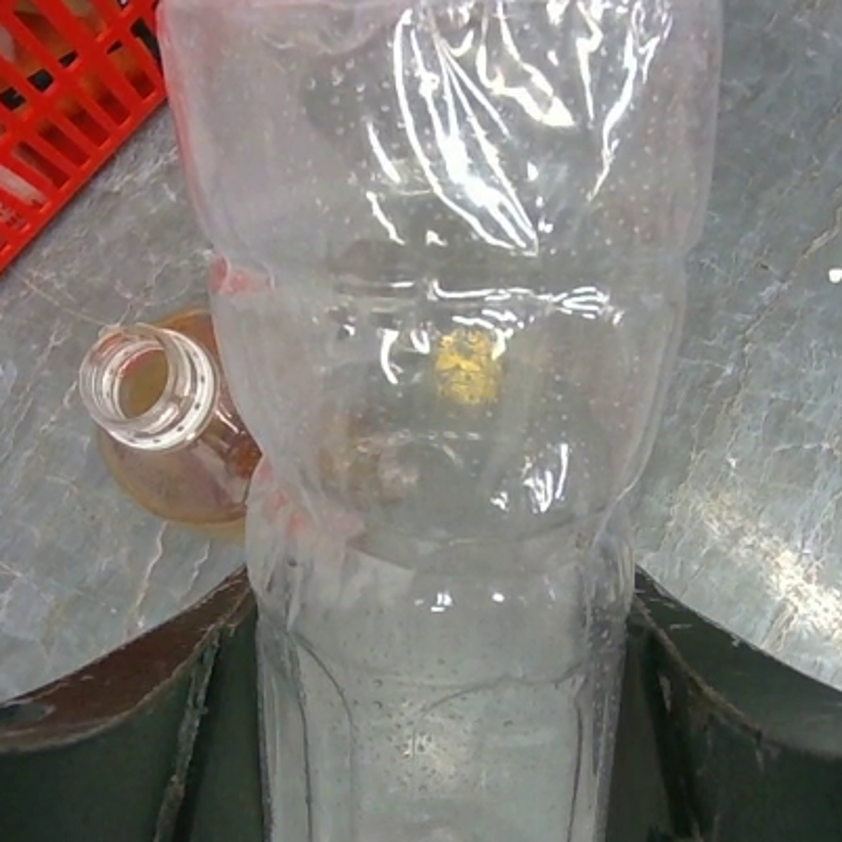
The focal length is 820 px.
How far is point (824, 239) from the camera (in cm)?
37.0
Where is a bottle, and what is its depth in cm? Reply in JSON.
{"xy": [174, 442], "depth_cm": 20.4}
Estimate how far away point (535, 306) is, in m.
0.125
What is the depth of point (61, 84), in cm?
35.1
